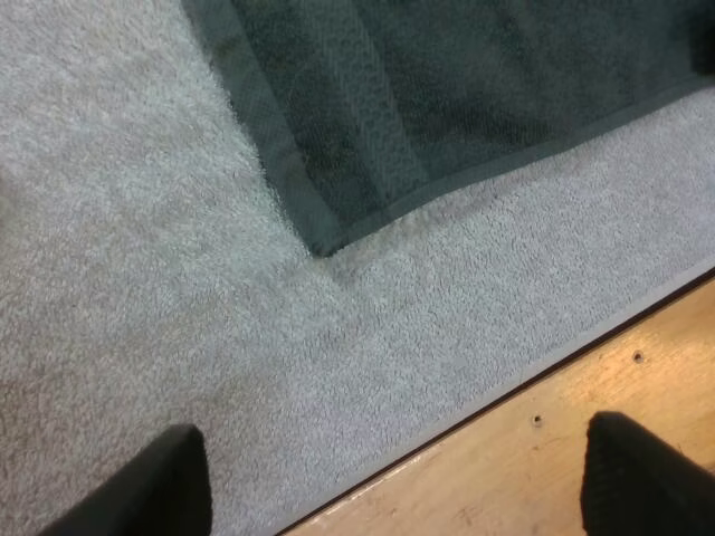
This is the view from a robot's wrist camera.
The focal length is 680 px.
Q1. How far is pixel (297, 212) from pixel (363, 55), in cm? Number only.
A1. 8.4

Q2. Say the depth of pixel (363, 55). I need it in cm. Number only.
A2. 33.1

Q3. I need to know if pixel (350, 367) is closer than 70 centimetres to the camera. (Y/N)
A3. Y

